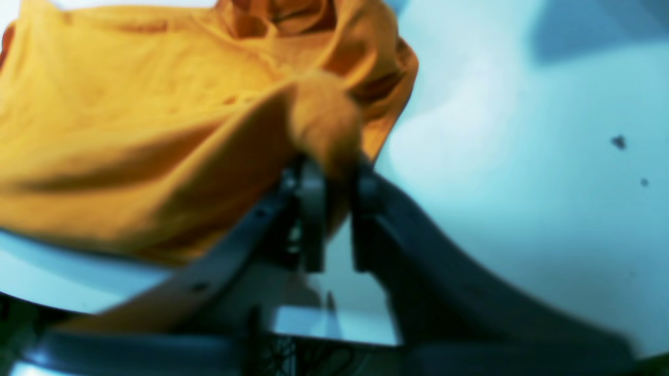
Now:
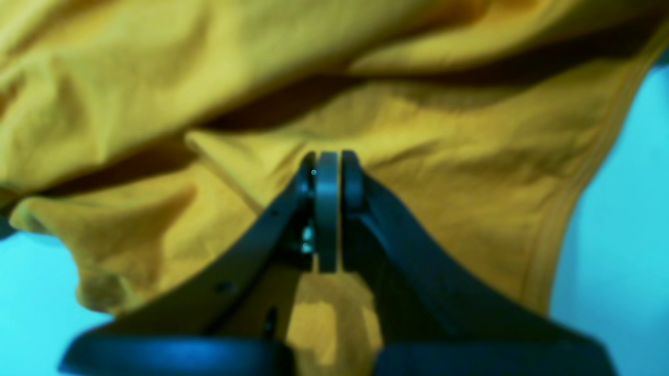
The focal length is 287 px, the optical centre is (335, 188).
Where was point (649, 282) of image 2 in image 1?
[522, 170]
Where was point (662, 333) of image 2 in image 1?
[536, 205]
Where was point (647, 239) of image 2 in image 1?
[517, 143]
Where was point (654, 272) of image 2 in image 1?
[524, 164]
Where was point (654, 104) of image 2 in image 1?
[513, 61]
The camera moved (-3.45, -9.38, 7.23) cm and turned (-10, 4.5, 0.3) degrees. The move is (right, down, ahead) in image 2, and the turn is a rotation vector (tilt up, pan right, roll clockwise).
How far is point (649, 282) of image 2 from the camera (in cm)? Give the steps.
Same point in image 1: (522, 170)
Lens distortion: too large to triangulate
Depth by eye ≈ 13.5 cm
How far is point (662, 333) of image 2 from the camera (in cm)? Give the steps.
Same point in image 1: (536, 205)
Lens distortion: too large to triangulate
Depth by eye ≈ 13.4 cm
